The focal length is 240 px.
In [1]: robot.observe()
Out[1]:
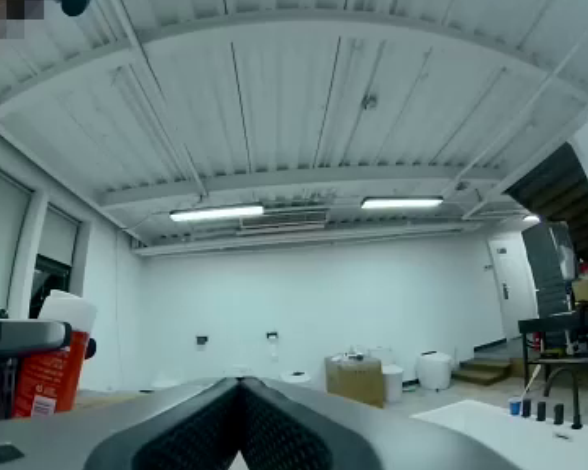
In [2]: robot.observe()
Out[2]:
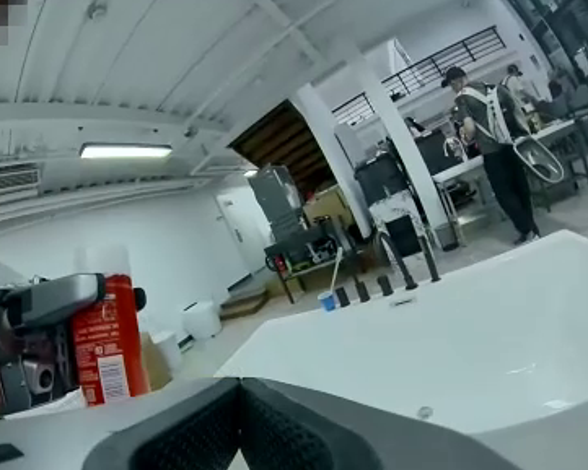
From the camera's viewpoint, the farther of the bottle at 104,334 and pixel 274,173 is pixel 274,173.
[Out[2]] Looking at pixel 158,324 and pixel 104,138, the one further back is pixel 158,324.
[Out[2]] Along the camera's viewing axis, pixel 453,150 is 2.79 metres out.
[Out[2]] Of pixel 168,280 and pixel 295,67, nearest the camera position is pixel 295,67.
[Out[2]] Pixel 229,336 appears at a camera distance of 3.06 metres.
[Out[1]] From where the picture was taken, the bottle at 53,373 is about 0.14 metres away.
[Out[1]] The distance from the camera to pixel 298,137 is 2.46 metres.
